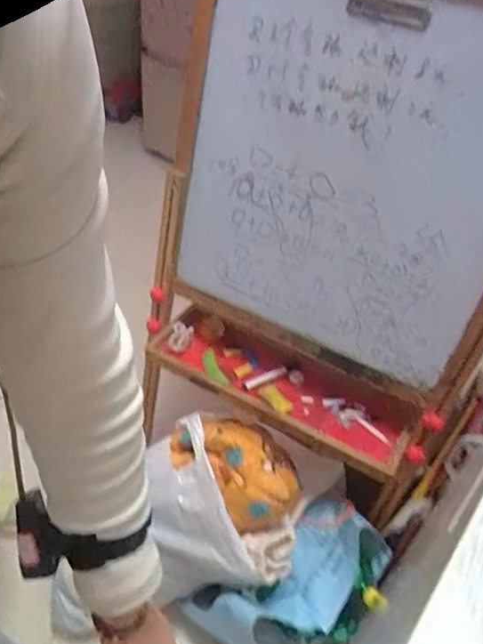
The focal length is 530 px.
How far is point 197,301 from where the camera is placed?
112.8cm

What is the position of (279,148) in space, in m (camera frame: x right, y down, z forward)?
(0.066, -0.301, 0.923)

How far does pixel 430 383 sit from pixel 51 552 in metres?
0.705

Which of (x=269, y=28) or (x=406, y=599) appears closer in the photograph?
(x=269, y=28)

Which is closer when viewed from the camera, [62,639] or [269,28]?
[269,28]

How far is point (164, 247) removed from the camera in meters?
1.096

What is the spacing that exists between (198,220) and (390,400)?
509mm

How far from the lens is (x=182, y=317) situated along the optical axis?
1.159 meters

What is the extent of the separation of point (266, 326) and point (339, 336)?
0.155 metres

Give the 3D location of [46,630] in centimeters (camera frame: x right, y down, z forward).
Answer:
(-39.4, 62.3, 107.0)

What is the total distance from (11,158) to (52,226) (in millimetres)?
52

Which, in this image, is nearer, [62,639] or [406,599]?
[406,599]

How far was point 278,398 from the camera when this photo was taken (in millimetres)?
1080

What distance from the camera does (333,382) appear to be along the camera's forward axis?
3.618 feet

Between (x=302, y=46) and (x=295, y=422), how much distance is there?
25.62 inches

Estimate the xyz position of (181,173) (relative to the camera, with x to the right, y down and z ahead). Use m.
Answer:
(-0.115, -0.288, 1.031)

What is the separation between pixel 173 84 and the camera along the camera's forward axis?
3.177 ft

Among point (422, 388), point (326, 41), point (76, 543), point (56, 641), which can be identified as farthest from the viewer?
point (56, 641)

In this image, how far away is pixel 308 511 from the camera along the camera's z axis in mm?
1131

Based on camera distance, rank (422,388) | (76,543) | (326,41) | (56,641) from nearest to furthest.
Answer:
(76,543) < (326,41) < (422,388) < (56,641)

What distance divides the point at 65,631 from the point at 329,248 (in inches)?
36.33

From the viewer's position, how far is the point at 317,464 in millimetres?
1210

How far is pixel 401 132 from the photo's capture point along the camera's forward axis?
823mm
